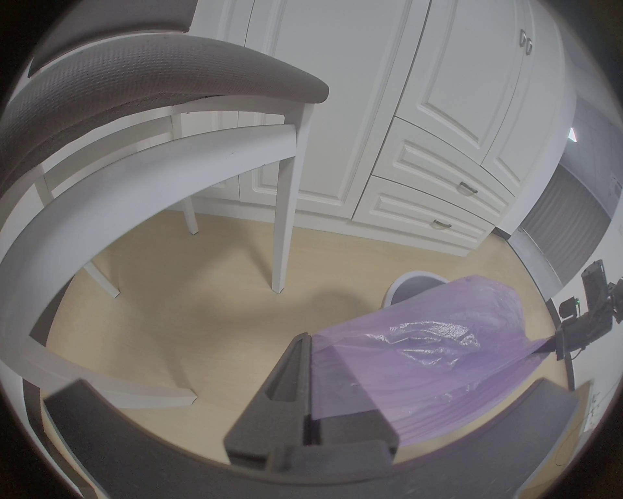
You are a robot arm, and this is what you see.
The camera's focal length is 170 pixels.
What's the range from the camera to the spot at (320, 221)?
62.2 cm.
Estimate depth: the spot at (309, 232).
The camera is 63.7 cm from the spot at (309, 232).
The spot at (225, 394) — depth?
Depth: 25.0 cm.
